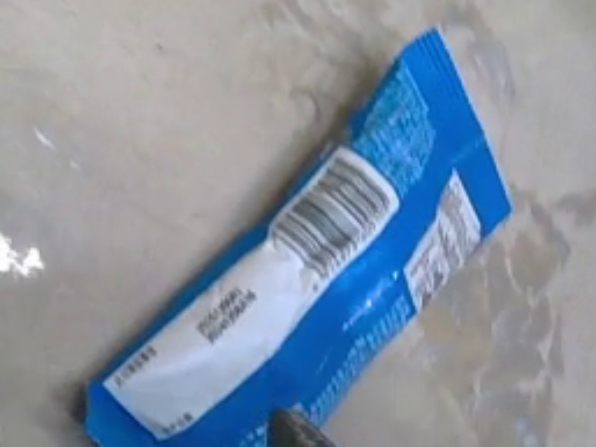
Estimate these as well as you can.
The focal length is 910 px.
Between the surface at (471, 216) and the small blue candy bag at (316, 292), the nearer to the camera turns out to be the small blue candy bag at (316, 292).
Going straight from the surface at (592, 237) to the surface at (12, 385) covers 24.3 cm.
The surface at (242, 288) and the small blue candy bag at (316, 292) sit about 1.9 cm from each other.
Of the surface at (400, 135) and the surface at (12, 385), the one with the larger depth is the surface at (400, 135).
